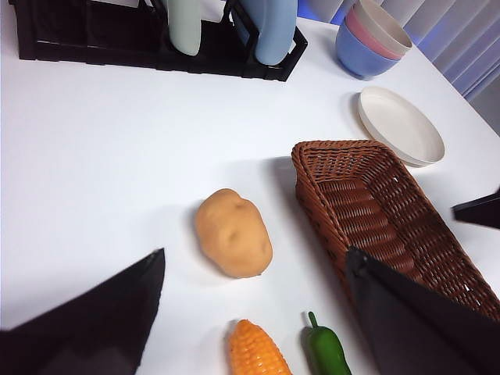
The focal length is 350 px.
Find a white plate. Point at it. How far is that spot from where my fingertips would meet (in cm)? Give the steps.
Where the fingertips would meet: pixel (255, 259), depth: about 13.3 cm
White plate: pixel (400, 126), depth: about 72.0 cm
Forward = object depth - fingertip depth = 72.0 - 13.3 = 58.7 cm
Right of the fingertips: about 29.2 cm
Down from the fingertips: about -15.2 cm
Distance = sqrt(forward^2 + right^2 + down^2) = sqrt(58.7^2 + 29.2^2 + (-15.2)^2) = 67.3 cm
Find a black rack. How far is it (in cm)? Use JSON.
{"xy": [118, 47], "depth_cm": 47.4}
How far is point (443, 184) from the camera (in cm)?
66.7
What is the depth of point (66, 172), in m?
0.362
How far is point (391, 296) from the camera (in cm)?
9.6
